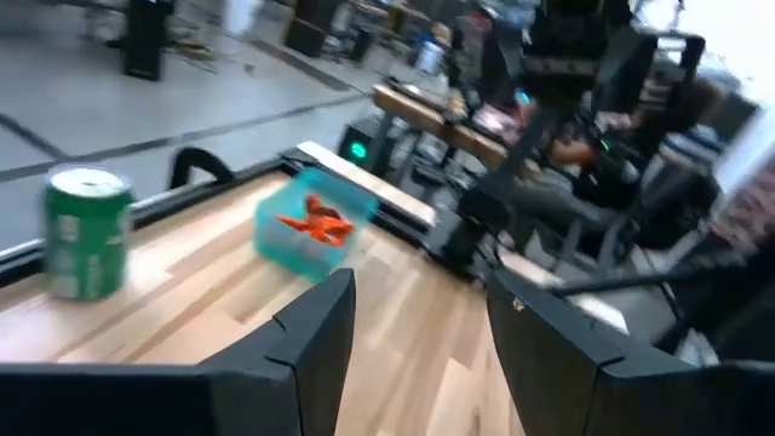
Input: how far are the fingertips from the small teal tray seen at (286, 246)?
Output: Roughly 0.425 meters.
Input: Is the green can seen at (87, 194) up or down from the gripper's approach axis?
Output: Down.
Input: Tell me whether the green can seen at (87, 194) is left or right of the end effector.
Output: Left.
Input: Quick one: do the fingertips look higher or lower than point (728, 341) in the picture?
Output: Higher.
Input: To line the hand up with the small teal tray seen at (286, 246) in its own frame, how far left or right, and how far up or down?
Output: 0.146 meters to the left; 0.149 meters down.
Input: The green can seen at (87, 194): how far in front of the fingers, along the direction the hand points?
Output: Roughly 0.210 meters.
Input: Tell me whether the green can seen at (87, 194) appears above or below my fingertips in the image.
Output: Above.
